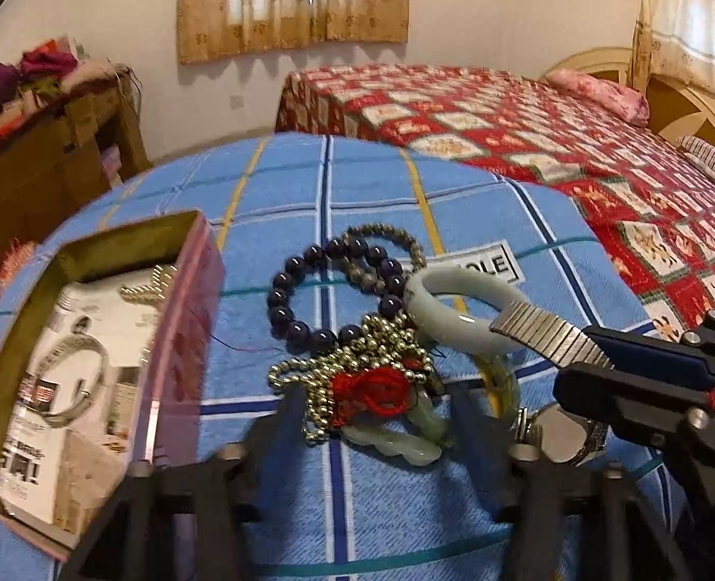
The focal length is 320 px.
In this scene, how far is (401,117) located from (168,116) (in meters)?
1.907

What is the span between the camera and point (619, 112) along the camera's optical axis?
3.422ft

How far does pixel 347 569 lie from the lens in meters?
0.086

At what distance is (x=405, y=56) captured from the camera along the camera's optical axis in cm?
187.1

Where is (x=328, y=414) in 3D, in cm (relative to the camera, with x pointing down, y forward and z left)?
(5.2, 13.0, 1.3)

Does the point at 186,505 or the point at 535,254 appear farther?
the point at 535,254

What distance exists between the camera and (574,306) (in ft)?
0.537

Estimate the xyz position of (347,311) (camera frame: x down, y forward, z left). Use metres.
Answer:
(0.012, 0.182, 0.005)

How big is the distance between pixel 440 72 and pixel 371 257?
1271mm

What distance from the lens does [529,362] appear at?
0.147 meters

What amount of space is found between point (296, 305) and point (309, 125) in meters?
0.920

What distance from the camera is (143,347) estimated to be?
0.160 m

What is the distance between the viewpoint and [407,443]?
11.9 cm

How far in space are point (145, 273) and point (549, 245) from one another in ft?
0.945

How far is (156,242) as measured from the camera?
0.628 feet

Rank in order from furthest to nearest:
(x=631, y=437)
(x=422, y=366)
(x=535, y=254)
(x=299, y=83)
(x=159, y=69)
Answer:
(x=159, y=69)
(x=299, y=83)
(x=535, y=254)
(x=422, y=366)
(x=631, y=437)

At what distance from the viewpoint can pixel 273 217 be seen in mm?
243

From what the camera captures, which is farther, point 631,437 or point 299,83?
point 299,83

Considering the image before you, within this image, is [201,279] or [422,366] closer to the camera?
[422,366]

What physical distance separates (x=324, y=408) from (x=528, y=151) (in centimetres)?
43.0

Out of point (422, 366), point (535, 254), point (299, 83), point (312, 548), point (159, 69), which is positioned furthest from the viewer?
point (159, 69)

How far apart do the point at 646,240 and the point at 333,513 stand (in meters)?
0.368

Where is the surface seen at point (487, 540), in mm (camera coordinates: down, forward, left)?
(96, 89, -49)
